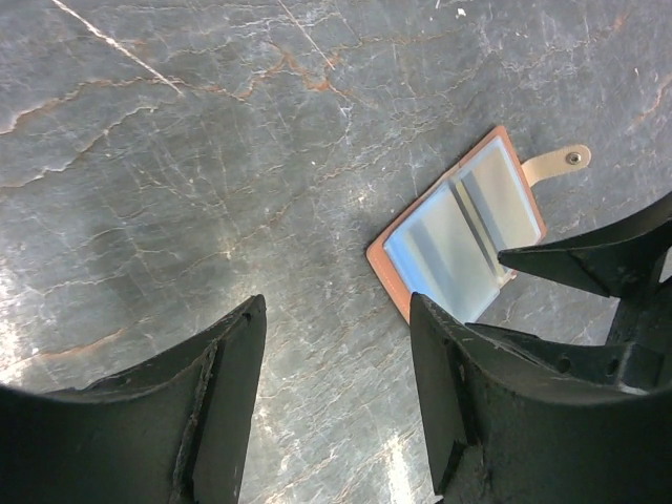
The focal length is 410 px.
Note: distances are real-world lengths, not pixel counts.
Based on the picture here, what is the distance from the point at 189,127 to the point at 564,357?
0.217 metres

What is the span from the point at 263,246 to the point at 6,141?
0.116 metres

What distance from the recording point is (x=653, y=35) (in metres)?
0.448

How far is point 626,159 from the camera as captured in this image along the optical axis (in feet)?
1.407

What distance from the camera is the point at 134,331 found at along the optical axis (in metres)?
0.191

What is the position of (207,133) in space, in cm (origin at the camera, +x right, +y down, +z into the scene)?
(-6.7, -5.9, 20.4)

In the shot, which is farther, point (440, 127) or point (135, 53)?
point (440, 127)

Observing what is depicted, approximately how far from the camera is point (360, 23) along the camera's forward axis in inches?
9.74

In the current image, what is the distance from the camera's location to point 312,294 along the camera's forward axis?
0.784ft

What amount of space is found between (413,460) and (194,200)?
228mm

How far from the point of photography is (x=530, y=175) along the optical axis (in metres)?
0.339

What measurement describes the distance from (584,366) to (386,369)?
4.65 inches

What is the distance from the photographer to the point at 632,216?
21.3 cm

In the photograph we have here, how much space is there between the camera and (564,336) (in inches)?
15.04

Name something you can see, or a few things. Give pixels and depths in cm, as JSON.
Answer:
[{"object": "holder", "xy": [462, 236], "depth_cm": 28.9}]

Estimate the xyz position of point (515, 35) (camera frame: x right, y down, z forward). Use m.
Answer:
(0.137, -0.174, 0.324)

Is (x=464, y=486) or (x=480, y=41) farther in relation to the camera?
(x=480, y=41)

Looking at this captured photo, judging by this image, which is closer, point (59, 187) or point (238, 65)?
point (59, 187)
